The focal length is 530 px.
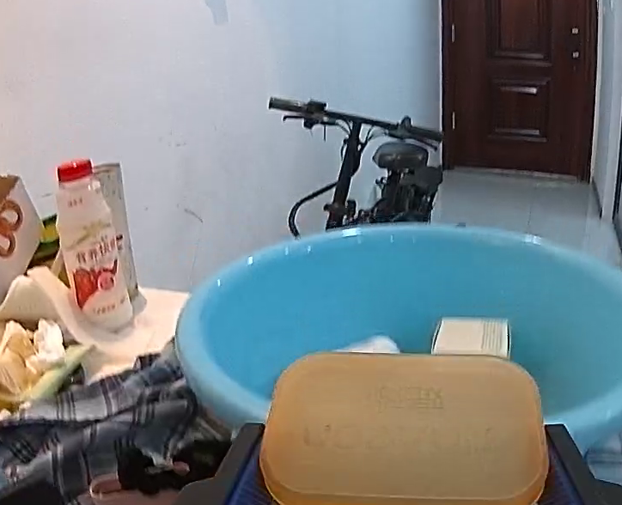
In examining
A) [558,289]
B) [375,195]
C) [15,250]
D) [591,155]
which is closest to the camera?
[558,289]

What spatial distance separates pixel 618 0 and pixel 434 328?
3090 mm

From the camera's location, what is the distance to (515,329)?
0.40 metres

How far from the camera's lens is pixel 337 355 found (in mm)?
118

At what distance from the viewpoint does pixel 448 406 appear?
0.341 ft

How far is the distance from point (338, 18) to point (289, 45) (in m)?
0.46

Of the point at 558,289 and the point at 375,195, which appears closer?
the point at 558,289

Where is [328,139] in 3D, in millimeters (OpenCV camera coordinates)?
(65, -467, 2154)

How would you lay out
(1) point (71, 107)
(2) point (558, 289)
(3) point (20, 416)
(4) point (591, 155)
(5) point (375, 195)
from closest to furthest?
(3) point (20, 416)
(2) point (558, 289)
(1) point (71, 107)
(5) point (375, 195)
(4) point (591, 155)

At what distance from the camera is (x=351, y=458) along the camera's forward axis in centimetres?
9.8

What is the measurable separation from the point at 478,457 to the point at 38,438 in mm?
371

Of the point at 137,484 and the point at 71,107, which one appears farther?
the point at 71,107

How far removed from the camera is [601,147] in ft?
10.24

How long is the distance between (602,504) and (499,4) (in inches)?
159.36

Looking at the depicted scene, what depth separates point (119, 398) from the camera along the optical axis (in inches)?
14.85

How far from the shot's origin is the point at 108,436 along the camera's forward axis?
34.3cm

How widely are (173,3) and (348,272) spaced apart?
108.7cm

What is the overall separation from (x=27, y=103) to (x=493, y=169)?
11.824 ft

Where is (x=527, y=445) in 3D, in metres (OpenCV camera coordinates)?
(0.042, 0.038, 0.093)

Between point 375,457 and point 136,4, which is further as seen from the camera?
point 136,4

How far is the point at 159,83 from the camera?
1227 millimetres

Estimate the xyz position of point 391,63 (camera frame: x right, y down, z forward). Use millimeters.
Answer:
(406, -1036, 2723)

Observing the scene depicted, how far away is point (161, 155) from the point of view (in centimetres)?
128.1
